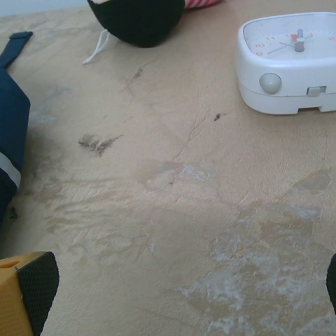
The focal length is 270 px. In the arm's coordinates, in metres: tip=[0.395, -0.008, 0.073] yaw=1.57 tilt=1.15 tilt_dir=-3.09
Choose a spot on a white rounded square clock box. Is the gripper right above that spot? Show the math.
White rounded square clock box: at (306, 63)
Spot straight below the gripper: (208, 309)
Gap right in the picture ≈ 0.071 m
Gap up in the picture ≈ 0.125 m
Picture right, in the arm's axes = (cos(yaw), sin(yaw)) = (cos(1.57), sin(1.57)) = (0.001, 1.000)
Picture up, in the arm's axes = (-sin(yaw), cos(yaw)) = (-1.000, 0.001)
Move = gap right * picture right + gap up * picture up = 0.071 * (0.001, 1.000) + 0.125 * (-1.000, 0.001) = (-0.125, 0.071) m
New position = tip + move = (0.395, -0.008) + (-0.125, 0.071) = (0.270, 0.063) m
Length of the move = sqrt((-0.125)^2 + 0.071^2) = 0.144 m
Lined up (within 0.02 m)? 0.144 >= 0.02, so no
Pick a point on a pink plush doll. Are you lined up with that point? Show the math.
Pink plush doll: at (139, 17)
Spot straight below the gripper: (208, 309)
Gap right in the picture ≈ -0.051 m
Gap up in the picture ≈ 0.233 m
Picture right, in the arm's axes = (cos(yaw), sin(yaw)) = (cos(1.57), sin(1.57)) = (0.001, 1.000)
Picture up, in the arm's axes = (-sin(yaw), cos(yaw)) = (-1.000, 0.001)
Move = gap right * picture right + gap up * picture up = -0.051 * (0.001, 1.000) + 0.233 * (-1.000, 0.001) = (-0.233, -0.051) m
New position = tip + move = (0.395, -0.008) + (-0.233, -0.051) = (0.162, -0.059) m
Length of the move = sqrt((-0.233)^2 + (-0.051)^2) = 0.239 m
Lined up (within 0.02 m)? 0.239 >= 0.02, so no
